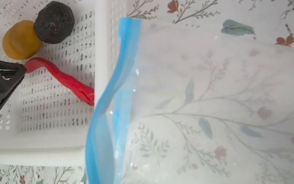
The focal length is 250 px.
**Depth reading at the spot at (197, 149)?
[A] 268 millimeters
[B] 189 millimeters**
[A] 268 millimeters

**Is the spot at (29, 41) nearer to the point the photo was taken from than the spot at (245, 122)?
[A] Yes
[B] No**
[B] No

**Let me know the depth of the spot at (208, 122).
[A] 581 millimeters
[B] 121 millimeters
[C] 55 millimeters
[D] 265 millimeters**
[D] 265 millimeters

**How far is the spot at (245, 122) to the spot at (197, 149)?
[A] 51 millimeters
[B] 207 millimeters
[C] 26 millimeters
[D] 103 millimeters**
[A] 51 millimeters

**The spot at (102, 4) and the spot at (223, 10): which one is nearer to the camera?
[A] the spot at (102, 4)
[B] the spot at (223, 10)**
[A] the spot at (102, 4)

